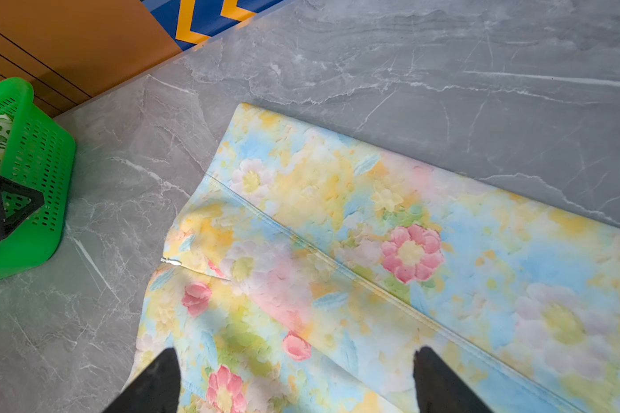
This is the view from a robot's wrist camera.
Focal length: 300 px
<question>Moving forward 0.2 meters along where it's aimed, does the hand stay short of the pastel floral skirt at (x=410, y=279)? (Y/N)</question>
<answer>N</answer>
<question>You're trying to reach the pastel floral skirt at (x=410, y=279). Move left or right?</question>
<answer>right</answer>
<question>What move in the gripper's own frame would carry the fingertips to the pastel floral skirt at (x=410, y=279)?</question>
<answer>right: 0.096 meters, down: 0.081 meters, forward: 0.125 meters</answer>
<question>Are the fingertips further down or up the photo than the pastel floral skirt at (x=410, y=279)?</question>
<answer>down</answer>
